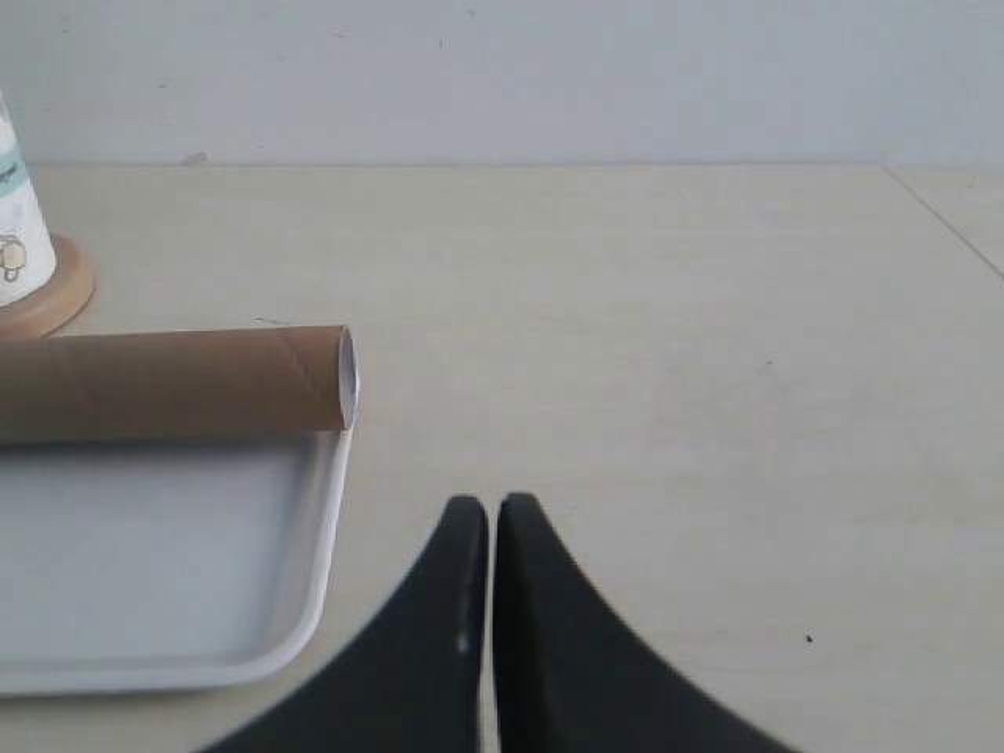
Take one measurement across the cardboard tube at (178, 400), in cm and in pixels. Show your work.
Physical span ≈ 4.9 cm
Endpoints: (175, 332), (180, 439)
Apparent span = sqrt((180 - 175)^2 + (439 - 332)^2) = 107 px
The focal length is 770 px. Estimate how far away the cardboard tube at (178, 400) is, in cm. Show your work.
Depth = focal length * physical span / apparent span = 770 * 4.9 / 107 = 35.3 cm
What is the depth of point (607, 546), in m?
0.335
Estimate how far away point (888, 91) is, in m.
0.633
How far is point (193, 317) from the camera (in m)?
0.474
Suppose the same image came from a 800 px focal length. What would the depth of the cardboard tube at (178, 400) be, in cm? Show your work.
Depth = focal length * physical span / apparent span = 800 * 4.9 / 107 = 36.6 cm
